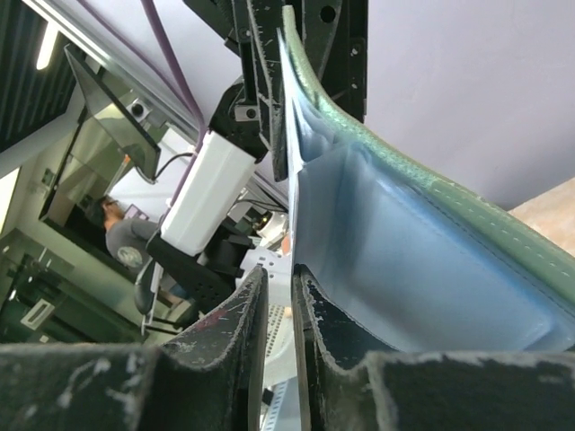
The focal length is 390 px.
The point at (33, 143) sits 4.16 meters from the camera.
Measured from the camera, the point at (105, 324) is 5.13 meters away.
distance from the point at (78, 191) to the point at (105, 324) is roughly 1.78 meters
